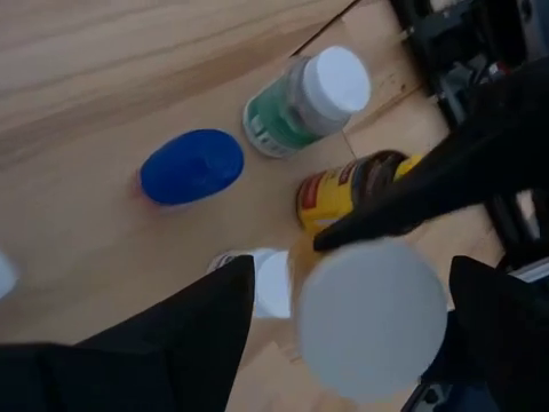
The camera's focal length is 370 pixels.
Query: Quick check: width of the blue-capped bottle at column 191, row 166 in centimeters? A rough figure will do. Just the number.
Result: 4
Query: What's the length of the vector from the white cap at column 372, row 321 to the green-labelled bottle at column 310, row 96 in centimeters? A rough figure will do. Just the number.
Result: 19
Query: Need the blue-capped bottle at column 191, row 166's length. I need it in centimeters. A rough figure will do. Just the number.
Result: 6
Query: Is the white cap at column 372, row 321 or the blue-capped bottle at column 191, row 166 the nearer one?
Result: white cap
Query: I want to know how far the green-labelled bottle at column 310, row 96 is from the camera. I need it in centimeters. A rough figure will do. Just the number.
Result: 26
